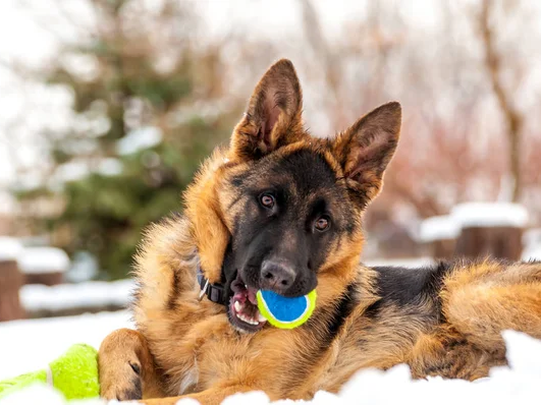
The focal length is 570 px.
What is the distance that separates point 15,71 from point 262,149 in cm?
1347

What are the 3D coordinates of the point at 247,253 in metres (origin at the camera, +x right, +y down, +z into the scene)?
(-0.14, 0.30, 3.29)

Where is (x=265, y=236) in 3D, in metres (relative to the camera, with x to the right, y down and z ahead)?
(-0.03, 0.20, 3.28)

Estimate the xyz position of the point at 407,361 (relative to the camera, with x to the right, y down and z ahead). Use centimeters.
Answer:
(86, 101, 360)

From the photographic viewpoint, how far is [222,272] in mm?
3498

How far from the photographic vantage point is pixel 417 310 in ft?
12.6

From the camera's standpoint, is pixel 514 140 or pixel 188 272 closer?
pixel 188 272

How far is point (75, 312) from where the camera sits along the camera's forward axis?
1121 cm

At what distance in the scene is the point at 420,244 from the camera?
28.7 meters

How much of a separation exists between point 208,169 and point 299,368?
1464 millimetres

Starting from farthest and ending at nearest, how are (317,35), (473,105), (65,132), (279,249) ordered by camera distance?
(473,105), (317,35), (65,132), (279,249)

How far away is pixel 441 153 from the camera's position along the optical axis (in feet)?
76.7

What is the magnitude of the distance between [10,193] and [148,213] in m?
3.27

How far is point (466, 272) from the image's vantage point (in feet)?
12.8

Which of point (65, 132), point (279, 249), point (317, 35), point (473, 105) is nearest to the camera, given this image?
point (279, 249)

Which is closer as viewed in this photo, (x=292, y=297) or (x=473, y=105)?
(x=292, y=297)

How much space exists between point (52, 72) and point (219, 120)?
447 centimetres

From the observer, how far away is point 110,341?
326 cm

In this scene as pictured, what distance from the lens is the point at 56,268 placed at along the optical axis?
10.7 meters

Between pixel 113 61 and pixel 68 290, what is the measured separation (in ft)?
21.2

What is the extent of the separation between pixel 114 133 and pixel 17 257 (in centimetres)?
667

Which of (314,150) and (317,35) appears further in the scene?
(317,35)

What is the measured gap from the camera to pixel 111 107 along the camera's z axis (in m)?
14.5
